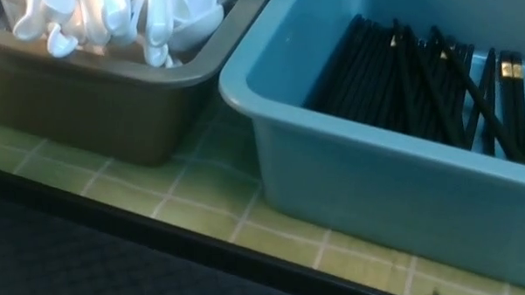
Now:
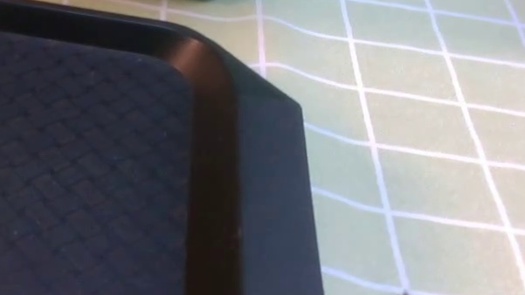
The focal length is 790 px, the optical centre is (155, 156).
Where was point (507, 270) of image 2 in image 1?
out of view
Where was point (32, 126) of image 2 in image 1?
out of view
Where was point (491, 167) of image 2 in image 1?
out of view
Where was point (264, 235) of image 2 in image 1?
out of view
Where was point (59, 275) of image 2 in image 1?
out of view
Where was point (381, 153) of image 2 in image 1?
out of view
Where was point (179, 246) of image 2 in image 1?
out of view
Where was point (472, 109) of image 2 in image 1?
out of view
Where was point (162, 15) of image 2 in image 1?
out of view
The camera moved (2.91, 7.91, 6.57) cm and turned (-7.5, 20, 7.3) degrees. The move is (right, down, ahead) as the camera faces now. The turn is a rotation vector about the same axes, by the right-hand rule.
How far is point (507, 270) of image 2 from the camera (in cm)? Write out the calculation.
Match in image 1: out of view, so can't triangulate
Depth by eye ≈ 29.8 cm
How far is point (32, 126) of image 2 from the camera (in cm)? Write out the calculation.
Match in image 1: out of view, so can't triangulate
Depth by eye ≈ 31.7 cm
